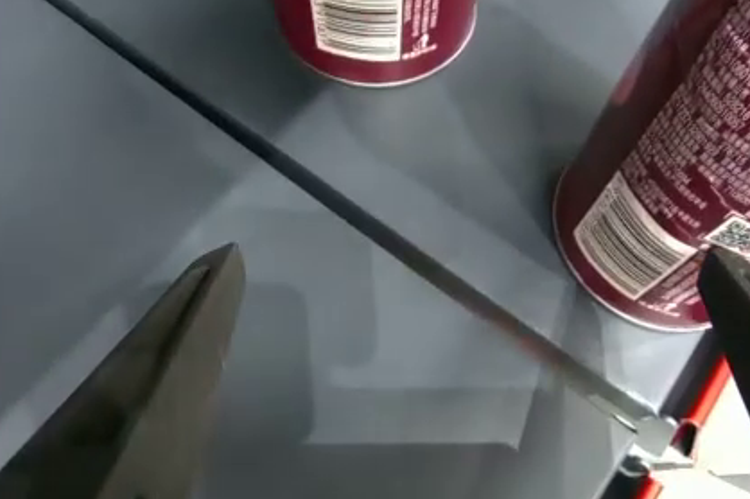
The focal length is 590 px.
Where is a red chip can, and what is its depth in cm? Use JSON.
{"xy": [374, 15], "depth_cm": 16.5}
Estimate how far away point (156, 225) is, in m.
0.174
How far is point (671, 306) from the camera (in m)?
0.153
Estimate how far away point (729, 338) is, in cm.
11.6
